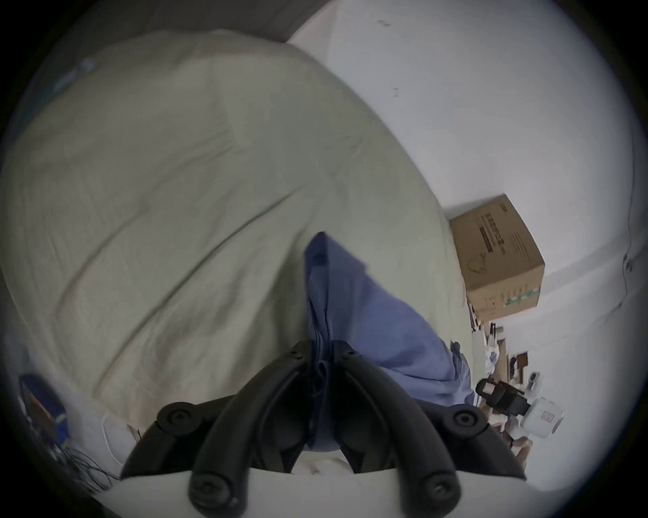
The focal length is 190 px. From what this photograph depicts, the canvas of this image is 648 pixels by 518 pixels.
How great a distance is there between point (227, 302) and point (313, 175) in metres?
0.179

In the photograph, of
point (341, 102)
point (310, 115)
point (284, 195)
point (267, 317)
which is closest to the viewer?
point (267, 317)

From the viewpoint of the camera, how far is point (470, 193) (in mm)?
966

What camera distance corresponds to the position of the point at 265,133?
0.188 metres

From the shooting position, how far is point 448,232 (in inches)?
36.60

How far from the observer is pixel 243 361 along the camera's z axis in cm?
10.8

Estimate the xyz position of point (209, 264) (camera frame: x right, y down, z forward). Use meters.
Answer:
(-0.077, 0.003, 0.113)

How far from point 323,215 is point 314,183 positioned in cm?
4.3

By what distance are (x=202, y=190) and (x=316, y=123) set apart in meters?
0.256

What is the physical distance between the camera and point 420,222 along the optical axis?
505 mm

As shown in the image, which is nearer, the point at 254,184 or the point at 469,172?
the point at 254,184

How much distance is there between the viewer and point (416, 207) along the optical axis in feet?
1.757

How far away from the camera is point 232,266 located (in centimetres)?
12.5

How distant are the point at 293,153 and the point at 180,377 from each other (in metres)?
0.245

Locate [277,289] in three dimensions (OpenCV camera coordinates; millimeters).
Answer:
(-36, 23, 144)

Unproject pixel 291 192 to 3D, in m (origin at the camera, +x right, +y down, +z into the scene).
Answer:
(-0.034, -0.069, 0.188)

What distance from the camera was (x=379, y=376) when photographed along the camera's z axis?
66 millimetres

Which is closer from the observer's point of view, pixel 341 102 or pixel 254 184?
pixel 254 184

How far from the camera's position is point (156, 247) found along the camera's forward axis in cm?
9.0

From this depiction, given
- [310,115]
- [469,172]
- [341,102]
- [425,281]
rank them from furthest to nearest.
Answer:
[469,172], [341,102], [425,281], [310,115]

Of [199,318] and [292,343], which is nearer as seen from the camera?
[199,318]

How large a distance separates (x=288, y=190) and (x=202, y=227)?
98 millimetres

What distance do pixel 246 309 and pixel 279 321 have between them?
0.027 m
